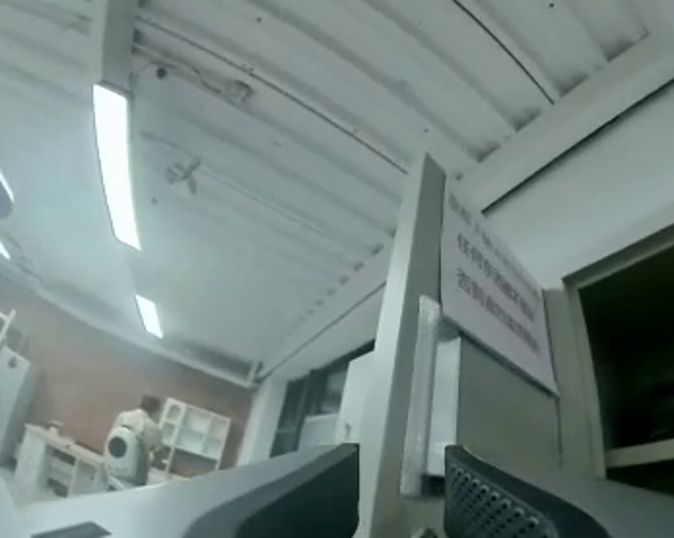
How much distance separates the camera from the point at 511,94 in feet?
3.320

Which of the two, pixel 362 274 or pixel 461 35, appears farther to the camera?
pixel 362 274

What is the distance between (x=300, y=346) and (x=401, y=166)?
87.90 inches

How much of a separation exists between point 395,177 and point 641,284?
53.57 inches

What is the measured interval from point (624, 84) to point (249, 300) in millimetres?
3174

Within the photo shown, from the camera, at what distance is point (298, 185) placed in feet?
5.698

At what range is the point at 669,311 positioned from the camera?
0.256 meters

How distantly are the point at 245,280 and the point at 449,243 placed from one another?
105.72 inches

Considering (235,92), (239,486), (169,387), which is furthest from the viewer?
(169,387)

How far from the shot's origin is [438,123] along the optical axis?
4.040 feet

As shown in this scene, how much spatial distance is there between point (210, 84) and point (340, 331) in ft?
6.323

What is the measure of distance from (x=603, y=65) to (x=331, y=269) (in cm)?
204.4

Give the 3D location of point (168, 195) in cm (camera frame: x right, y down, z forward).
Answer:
(-122.7, -54.0, 206.7)

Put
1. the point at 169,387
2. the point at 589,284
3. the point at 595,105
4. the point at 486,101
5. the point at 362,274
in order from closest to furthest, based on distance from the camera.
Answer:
1. the point at 589,284
2. the point at 595,105
3. the point at 486,101
4. the point at 362,274
5. the point at 169,387

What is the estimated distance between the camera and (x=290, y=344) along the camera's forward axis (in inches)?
135.03

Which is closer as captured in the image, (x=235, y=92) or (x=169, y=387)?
(x=235, y=92)

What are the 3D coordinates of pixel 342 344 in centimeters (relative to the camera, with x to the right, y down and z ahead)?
(4.1, 69.9, 267.5)

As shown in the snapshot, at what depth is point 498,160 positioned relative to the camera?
46.05 inches

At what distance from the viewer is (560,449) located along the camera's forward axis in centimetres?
20.6

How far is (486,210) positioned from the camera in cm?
128.7

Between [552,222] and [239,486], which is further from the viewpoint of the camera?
[552,222]

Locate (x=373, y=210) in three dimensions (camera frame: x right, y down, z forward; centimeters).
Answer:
(21.2, -35.0, 174.1)

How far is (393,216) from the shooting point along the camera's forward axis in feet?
5.682
